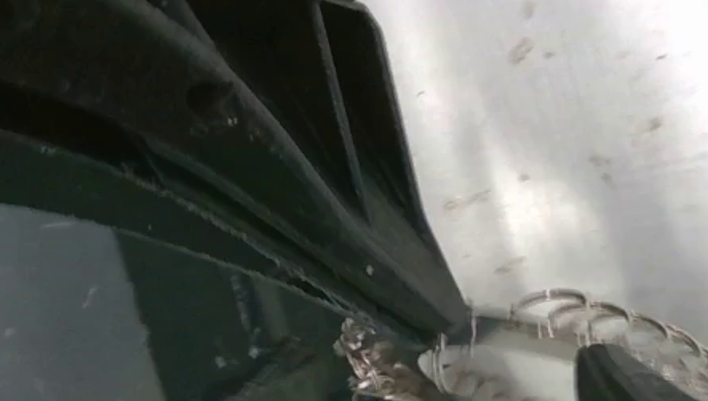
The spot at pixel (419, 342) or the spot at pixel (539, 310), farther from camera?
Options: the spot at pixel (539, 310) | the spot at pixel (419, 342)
the spot at pixel (539, 310)
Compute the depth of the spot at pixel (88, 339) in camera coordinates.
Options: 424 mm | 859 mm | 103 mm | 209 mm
424 mm
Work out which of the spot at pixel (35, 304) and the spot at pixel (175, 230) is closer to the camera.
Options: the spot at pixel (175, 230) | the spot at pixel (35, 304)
the spot at pixel (175, 230)
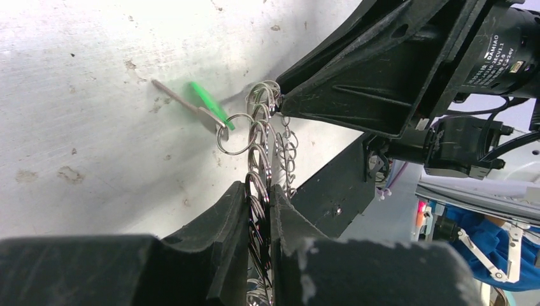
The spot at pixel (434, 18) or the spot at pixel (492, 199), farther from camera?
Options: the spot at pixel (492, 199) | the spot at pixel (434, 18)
the spot at pixel (492, 199)
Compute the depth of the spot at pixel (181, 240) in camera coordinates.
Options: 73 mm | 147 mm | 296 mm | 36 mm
73 mm
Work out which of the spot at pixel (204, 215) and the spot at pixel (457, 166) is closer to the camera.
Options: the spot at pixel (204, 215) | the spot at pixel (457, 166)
the spot at pixel (204, 215)
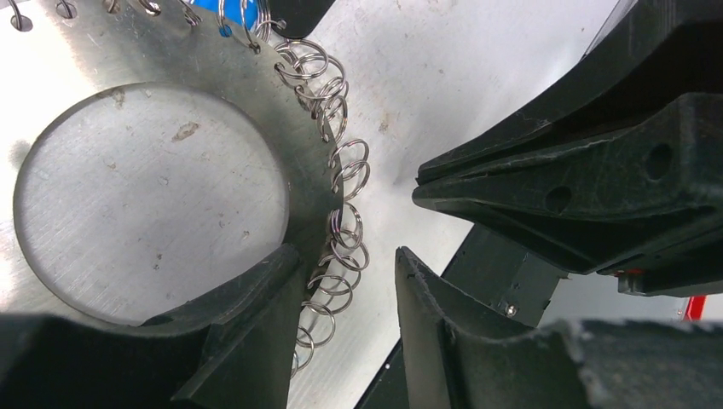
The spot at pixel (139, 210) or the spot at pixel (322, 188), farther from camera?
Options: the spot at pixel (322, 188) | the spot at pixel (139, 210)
the spot at pixel (322, 188)
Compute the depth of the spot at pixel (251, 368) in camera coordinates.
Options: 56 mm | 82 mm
82 mm
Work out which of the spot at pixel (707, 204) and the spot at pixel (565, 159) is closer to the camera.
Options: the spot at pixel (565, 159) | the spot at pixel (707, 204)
the spot at pixel (707, 204)
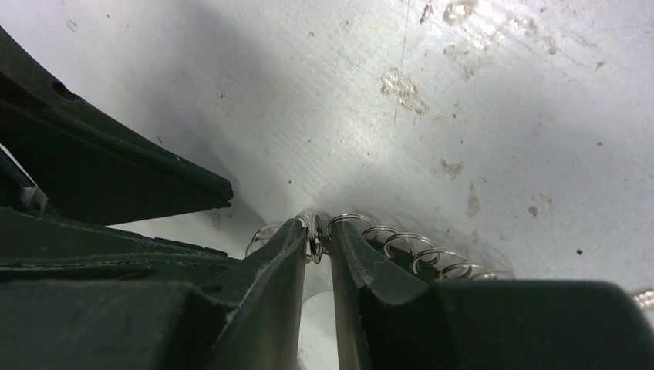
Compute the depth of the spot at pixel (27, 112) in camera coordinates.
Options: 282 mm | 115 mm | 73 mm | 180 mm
115 mm
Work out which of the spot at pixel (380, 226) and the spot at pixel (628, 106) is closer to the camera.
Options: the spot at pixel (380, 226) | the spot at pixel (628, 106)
the spot at pixel (628, 106)
